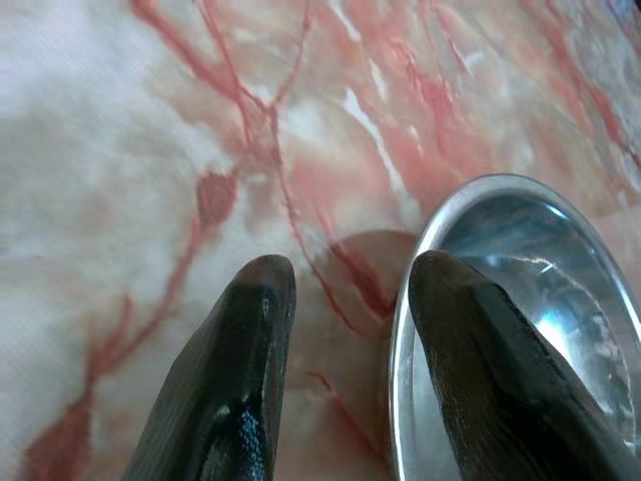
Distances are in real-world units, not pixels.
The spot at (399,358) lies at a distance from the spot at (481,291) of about 5.6 centimetres.
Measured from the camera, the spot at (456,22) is 27.7 centimetres away.
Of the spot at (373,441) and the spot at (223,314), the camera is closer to the spot at (223,314).
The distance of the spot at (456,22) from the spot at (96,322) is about 28.6 centimetres.
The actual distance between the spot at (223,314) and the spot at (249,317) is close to 0.5 centimetres.
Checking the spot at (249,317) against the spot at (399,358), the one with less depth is the spot at (249,317).
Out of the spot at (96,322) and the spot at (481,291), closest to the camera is the spot at (481,291).
